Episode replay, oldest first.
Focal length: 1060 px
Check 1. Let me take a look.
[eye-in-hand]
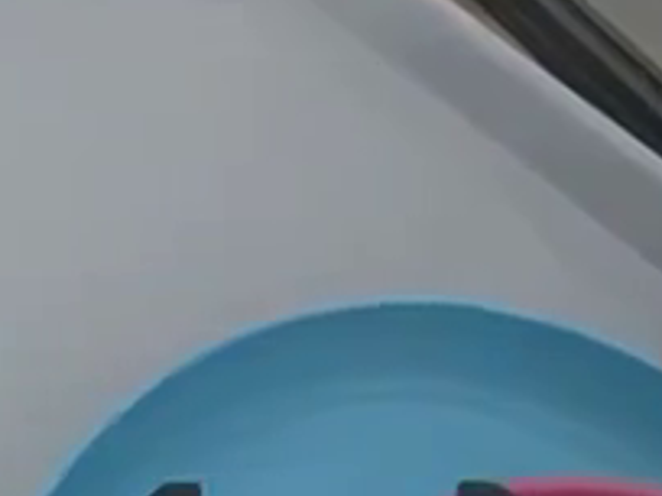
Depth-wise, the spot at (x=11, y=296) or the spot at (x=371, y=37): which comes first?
the spot at (x=11, y=296)
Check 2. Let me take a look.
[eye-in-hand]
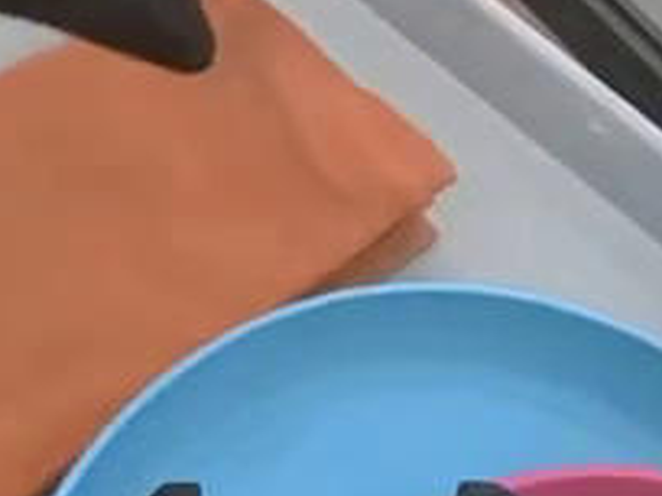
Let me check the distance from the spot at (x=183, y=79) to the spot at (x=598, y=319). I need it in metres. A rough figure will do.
~0.14 m
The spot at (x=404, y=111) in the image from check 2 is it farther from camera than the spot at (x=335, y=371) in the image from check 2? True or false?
true
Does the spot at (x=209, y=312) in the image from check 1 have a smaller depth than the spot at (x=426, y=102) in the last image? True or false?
true
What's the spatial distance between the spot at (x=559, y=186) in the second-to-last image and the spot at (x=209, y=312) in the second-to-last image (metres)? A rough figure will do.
~0.14 m
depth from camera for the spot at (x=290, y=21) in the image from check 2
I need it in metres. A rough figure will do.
~0.35 m
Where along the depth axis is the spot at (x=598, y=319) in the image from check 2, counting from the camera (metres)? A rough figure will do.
~0.31 m
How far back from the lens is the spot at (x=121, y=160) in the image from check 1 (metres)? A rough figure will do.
~0.34 m
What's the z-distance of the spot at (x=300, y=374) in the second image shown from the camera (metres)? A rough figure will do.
~0.29 m
